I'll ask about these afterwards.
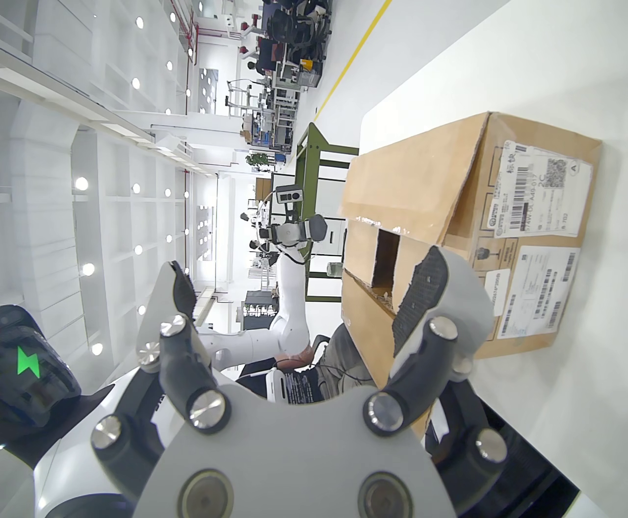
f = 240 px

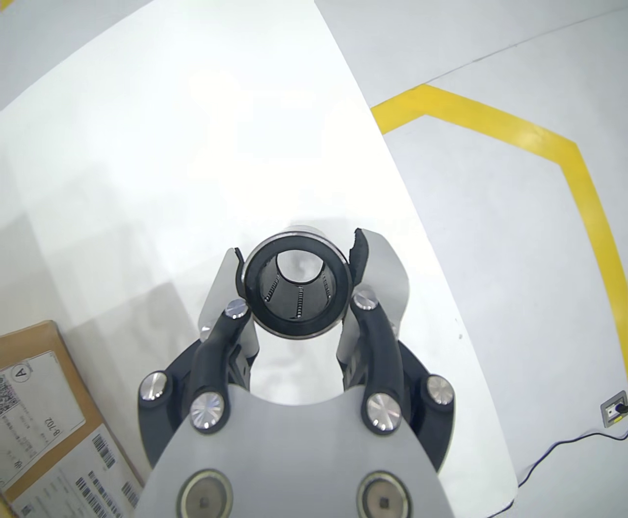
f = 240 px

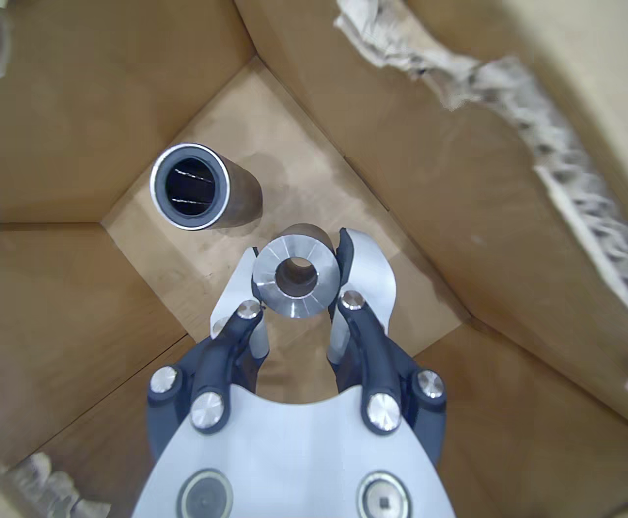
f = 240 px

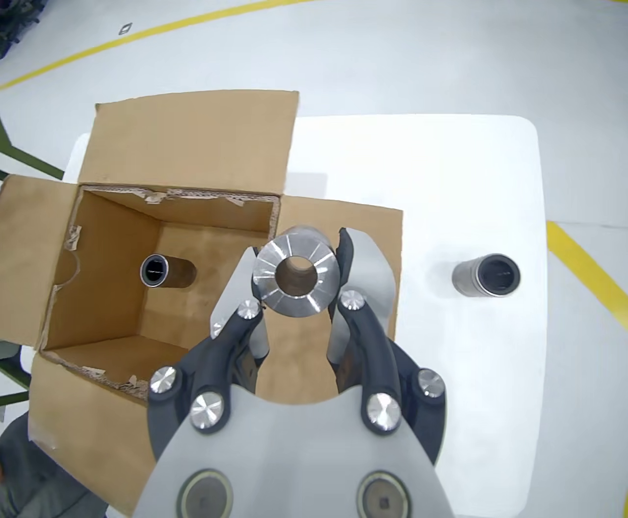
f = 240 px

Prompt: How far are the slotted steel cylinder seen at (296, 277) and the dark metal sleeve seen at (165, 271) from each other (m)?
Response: 0.32

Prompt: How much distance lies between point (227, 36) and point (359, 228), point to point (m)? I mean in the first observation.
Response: 7.87

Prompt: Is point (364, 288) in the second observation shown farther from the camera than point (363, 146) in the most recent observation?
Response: no

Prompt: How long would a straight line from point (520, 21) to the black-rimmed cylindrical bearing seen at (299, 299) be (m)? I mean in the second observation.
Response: 1.30

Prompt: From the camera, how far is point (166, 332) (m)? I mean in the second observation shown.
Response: 0.21

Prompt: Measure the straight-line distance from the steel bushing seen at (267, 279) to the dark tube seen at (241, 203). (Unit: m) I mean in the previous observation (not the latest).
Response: 0.08

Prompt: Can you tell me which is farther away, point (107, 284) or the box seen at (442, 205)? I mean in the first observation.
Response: point (107, 284)

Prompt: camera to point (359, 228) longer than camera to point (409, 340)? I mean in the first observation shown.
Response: yes

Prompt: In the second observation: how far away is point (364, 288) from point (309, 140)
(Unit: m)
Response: 0.15

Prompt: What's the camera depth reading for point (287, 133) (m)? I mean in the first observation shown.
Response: 5.56

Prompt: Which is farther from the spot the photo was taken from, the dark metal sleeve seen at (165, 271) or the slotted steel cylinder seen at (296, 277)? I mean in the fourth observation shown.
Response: dark metal sleeve

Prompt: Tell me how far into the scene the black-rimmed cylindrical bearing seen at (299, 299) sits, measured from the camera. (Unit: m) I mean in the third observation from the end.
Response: 0.12

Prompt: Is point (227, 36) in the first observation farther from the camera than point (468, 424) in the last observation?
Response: yes

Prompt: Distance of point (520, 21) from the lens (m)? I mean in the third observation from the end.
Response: 0.70

